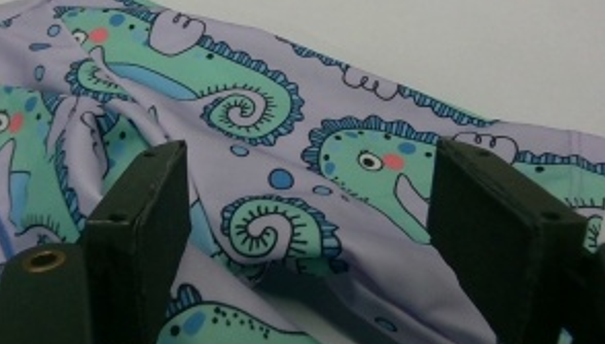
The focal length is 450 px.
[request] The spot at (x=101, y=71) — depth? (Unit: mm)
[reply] around 174 millimetres
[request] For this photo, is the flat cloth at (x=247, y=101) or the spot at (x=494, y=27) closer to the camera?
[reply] the flat cloth at (x=247, y=101)
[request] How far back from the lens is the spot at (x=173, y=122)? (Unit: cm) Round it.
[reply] around 17 centimetres
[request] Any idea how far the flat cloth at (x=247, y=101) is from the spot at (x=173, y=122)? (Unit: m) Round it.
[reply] around 0.03 metres
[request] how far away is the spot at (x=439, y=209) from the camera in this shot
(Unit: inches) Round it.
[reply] around 4 inches
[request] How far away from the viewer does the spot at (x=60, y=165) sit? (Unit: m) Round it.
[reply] around 0.13 metres
